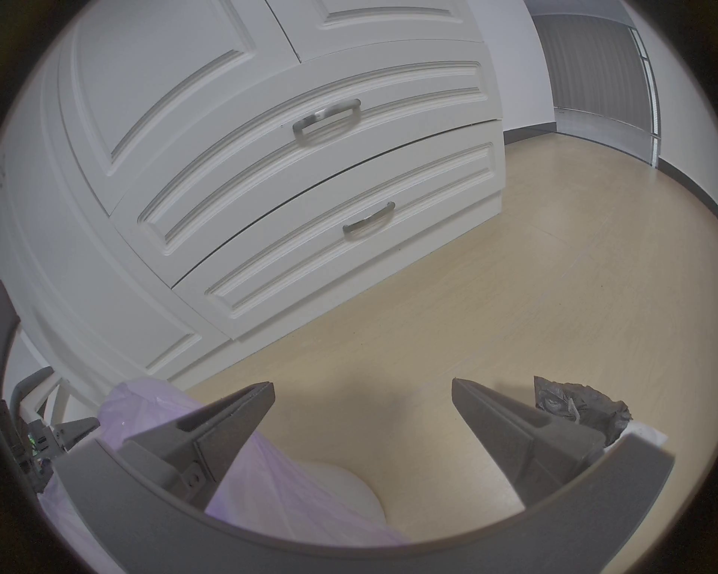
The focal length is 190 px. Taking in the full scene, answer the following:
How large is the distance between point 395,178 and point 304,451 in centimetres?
50.5

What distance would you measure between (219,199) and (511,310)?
52.2 cm

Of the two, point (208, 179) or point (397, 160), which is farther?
point (397, 160)

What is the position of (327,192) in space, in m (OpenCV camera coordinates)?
(-0.053, -0.157, 0.300)

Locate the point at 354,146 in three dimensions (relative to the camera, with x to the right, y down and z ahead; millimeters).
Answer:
(-7, -224, 267)

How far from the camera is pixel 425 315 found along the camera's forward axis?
361 millimetres

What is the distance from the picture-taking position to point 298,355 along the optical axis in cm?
40.9

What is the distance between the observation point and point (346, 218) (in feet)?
1.105

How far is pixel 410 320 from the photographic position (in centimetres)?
36.7

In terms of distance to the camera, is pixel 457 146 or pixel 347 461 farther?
pixel 457 146

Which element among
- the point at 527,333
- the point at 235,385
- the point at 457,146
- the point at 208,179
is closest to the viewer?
the point at 208,179

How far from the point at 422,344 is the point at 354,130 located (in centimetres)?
37.1

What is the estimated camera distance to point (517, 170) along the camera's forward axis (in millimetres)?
623

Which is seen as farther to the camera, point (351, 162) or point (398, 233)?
point (398, 233)

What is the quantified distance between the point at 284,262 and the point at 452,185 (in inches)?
15.06

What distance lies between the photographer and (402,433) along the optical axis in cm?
23.7

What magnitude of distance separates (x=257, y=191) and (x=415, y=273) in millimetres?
362

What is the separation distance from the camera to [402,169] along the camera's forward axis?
0.315 m

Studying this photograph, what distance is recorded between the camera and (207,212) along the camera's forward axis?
0.247m

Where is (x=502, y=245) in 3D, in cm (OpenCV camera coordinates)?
(34.3, -10.1, 39.7)

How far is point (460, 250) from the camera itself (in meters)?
0.438

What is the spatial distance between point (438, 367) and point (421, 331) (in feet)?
0.244

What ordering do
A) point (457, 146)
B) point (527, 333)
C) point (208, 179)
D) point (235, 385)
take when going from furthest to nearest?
point (235, 385), point (457, 146), point (527, 333), point (208, 179)
